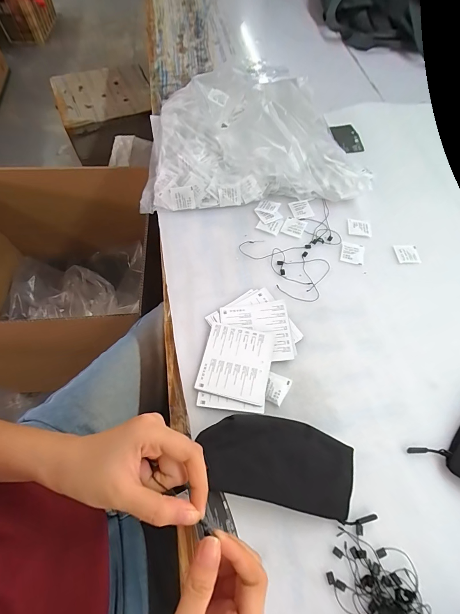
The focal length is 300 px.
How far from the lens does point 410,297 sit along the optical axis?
19.45 inches

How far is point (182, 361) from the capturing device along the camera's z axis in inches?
16.78

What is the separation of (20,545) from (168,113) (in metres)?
0.751

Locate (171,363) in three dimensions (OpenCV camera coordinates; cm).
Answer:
(-8.5, 8.2, 43.1)

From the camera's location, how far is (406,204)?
611mm

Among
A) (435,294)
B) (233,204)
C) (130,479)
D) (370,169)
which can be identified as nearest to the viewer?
(130,479)

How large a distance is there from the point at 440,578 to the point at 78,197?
119.3cm

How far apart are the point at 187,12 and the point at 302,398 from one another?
1.525 metres

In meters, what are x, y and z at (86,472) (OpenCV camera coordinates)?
(-0.107, 0.122, 0.219)

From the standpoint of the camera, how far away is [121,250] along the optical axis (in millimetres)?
1063

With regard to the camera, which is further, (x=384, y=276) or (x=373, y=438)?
(x=384, y=276)

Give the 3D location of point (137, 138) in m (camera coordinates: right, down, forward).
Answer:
(-0.388, -0.707, 1.239)

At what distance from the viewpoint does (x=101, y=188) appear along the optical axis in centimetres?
96.9

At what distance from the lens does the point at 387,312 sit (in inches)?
18.94

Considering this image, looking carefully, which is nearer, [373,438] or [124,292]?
[373,438]

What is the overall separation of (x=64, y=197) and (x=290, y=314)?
903mm

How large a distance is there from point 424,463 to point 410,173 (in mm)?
596

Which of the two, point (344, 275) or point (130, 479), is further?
point (344, 275)

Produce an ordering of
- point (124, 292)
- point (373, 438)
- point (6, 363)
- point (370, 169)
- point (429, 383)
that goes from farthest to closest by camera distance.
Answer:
point (124, 292) > point (6, 363) > point (370, 169) > point (429, 383) > point (373, 438)

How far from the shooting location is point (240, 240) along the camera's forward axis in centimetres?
54.1

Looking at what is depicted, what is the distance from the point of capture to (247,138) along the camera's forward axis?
1.896 ft

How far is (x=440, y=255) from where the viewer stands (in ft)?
1.780

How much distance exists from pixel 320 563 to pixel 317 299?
340 millimetres
